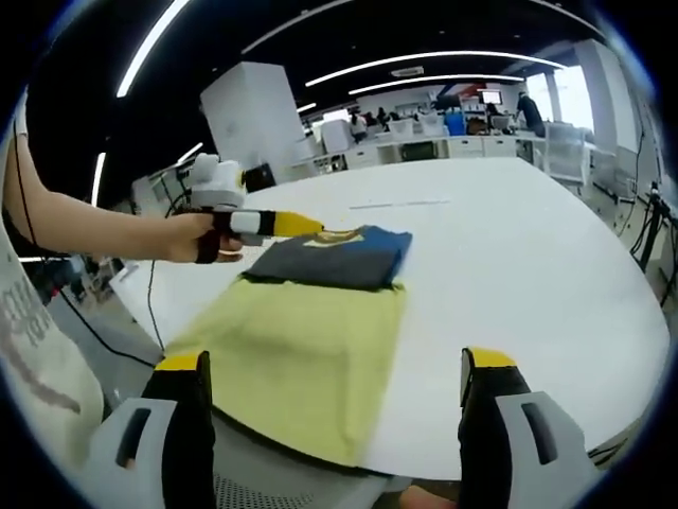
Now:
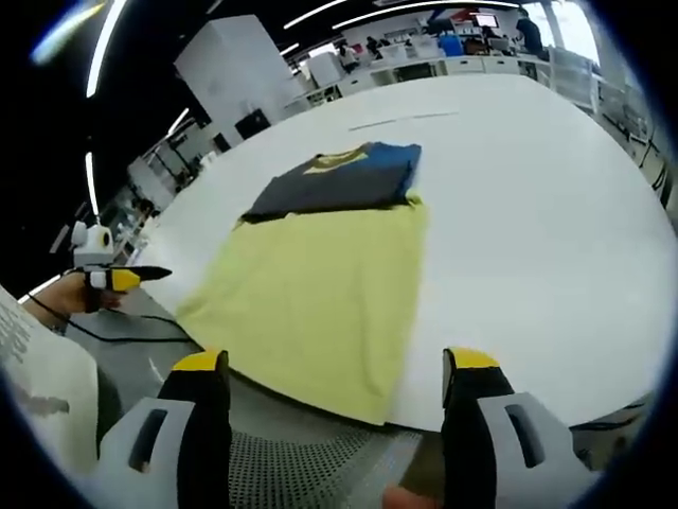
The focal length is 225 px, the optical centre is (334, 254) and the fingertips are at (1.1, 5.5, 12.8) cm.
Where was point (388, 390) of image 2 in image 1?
[360, 441]
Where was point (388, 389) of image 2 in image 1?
[360, 441]
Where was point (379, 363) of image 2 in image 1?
[355, 419]
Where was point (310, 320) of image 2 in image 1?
[296, 378]
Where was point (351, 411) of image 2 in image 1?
[325, 455]
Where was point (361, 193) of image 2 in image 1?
[353, 274]
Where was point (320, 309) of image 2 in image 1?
[306, 370]
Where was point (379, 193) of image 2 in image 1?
[369, 277]
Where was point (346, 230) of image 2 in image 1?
[336, 306]
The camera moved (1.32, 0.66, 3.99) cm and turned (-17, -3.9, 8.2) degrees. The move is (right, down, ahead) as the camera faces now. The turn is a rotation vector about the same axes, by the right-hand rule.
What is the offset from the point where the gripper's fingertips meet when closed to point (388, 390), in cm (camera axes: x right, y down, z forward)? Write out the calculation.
Match in image 1: (360, 441)
Lens distortion: too large to triangulate
Estimated depth ~ 13.8 cm
Right of the camera ~ 3.9 cm
Down from the camera ~ 9.8 cm
Offset = (right, down, depth) - fingertips = (3.9, 9.8, 13.8) - (1.1, 5.5, 12.8) = (2.8, 4.3, 1.0) cm
Between the fingers? no
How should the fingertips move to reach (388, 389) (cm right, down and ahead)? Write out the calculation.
Match in image 1: (360, 441)
Lens distortion: too large to triangulate
Estimated depth ~ 13.9 cm
Right of the camera ~ 3.9 cm
Down from the camera ~ 9.8 cm
Offset = (right, down, depth) - fingertips = (3.9, 9.8, 13.9) - (1.1, 5.5, 12.8) = (2.8, 4.3, 1.1) cm
Between the fingers? no
